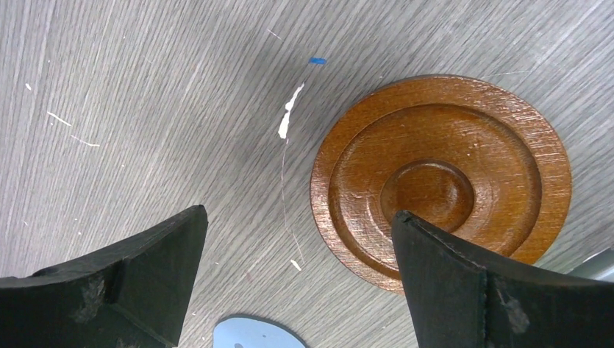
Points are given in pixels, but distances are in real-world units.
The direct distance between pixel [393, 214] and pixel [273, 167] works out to seven centimetres.
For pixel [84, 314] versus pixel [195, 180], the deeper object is pixel [195, 180].
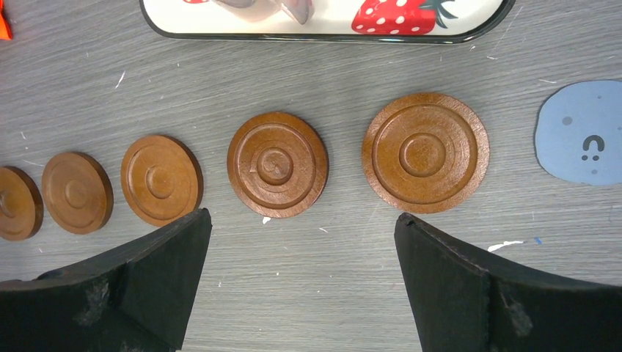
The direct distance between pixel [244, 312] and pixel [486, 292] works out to thirty-five centimetres.
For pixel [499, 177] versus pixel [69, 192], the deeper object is pixel [69, 192].
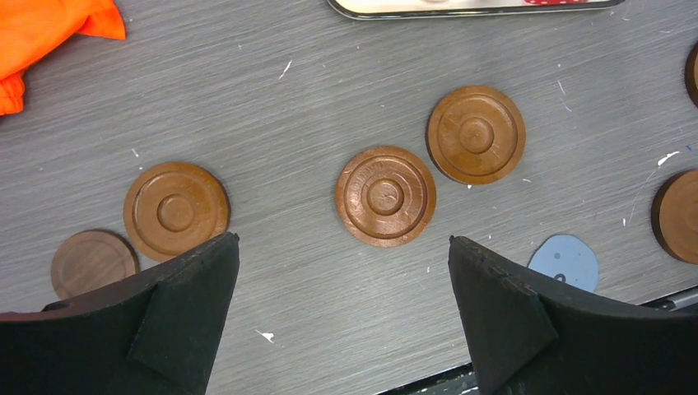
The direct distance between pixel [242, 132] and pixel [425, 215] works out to twenty-two centimetres.
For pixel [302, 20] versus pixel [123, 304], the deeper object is pixel [302, 20].
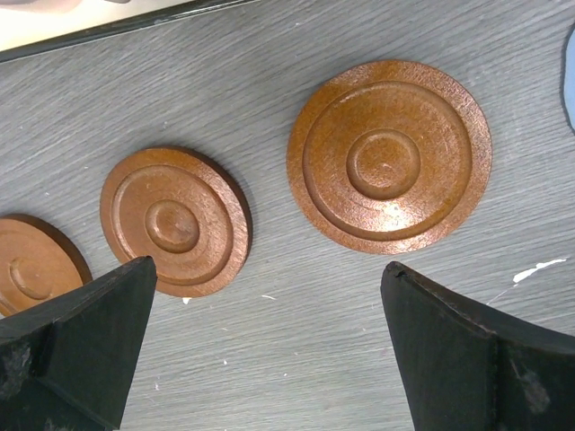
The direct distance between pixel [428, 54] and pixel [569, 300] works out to seventeen centimetres.
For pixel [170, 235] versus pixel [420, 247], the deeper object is pixel [170, 235].
